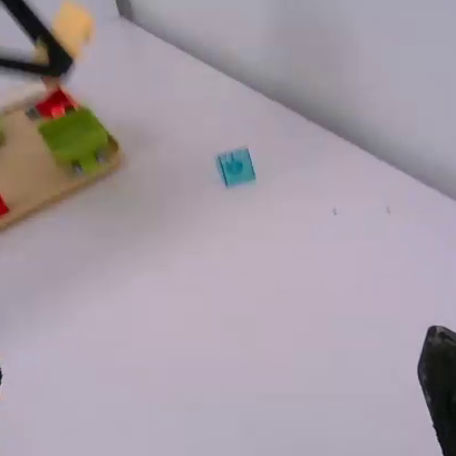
Q1. Would shifting the teal block at (236, 167) a little to the left in the picture bring it closer to the green block at (76, 138) there?
A1. yes

Q2. With pixel x increasing to the right, is the green block at (76, 138)'s x-coordinate minus the image centre's x positive or negative?
A2. negative

